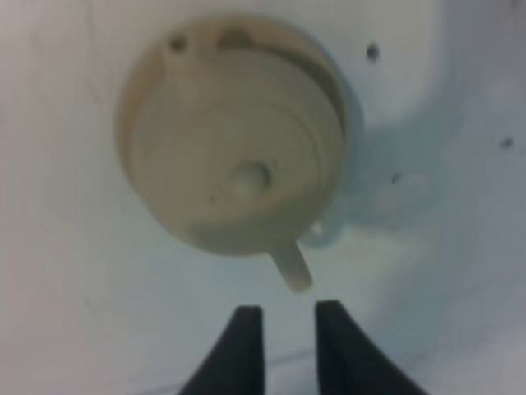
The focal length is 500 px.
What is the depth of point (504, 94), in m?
0.263
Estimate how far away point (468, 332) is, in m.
0.320
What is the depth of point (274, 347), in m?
0.304
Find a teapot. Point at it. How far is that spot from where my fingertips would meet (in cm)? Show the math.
Where the fingertips would meet: pixel (275, 323), depth ≈ 12.0 cm
Teapot: pixel (234, 156), depth ≈ 18.3 cm
Ahead = object depth − fingertip depth = 18.3 − 12.0 = 6.3 cm
Right of the fingertips ≈ -1.4 cm
Down from the fingertips ≈ -4.5 cm
Straight-line distance = √(ahead² + right² + down²) = √(6.3² + (-1.4)² + (-4.5)²) = 7.9 cm
